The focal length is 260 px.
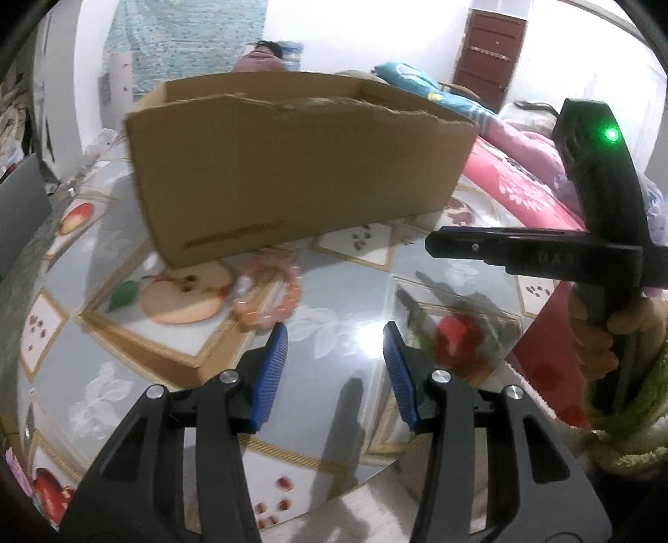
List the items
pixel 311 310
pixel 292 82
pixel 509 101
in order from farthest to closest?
1. pixel 509 101
2. pixel 292 82
3. pixel 311 310

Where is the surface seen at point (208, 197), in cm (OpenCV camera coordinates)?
(-7.7, -4.1, 13.7)

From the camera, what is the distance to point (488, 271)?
0.739 feet

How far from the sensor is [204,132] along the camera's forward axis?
0.350 feet

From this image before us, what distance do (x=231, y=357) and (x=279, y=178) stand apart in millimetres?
112

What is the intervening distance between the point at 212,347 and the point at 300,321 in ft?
0.185

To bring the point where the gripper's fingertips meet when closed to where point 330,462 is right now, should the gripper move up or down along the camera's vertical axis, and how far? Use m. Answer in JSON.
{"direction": "down", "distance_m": 0.063}

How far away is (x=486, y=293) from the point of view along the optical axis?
203 millimetres

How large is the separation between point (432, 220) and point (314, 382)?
21.6 cm

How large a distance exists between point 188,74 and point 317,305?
230.5 centimetres

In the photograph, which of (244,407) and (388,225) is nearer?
(244,407)

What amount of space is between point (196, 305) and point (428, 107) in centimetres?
31.8

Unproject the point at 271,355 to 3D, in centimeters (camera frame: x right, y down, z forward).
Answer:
(-2.5, 3.5, 9.4)

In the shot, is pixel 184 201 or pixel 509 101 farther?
pixel 509 101

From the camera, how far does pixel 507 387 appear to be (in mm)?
65

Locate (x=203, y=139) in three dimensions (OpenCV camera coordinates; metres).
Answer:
(-0.070, -0.066, 0.110)

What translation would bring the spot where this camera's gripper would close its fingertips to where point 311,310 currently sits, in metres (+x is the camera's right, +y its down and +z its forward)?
(-0.016, -0.006, 0.031)

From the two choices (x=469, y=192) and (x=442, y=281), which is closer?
(x=442, y=281)

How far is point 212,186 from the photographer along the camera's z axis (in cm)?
13.4

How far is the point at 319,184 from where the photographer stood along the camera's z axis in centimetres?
17.4

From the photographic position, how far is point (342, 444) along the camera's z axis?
0.108 metres

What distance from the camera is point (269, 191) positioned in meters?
0.157

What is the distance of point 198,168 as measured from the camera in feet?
0.395

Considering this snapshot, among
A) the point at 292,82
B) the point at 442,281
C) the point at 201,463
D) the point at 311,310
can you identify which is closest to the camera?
the point at 201,463

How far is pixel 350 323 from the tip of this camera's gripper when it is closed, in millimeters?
31

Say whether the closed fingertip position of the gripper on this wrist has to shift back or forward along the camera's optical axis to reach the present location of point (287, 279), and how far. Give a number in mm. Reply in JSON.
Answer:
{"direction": "forward", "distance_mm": 45}

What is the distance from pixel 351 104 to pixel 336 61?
243.4cm
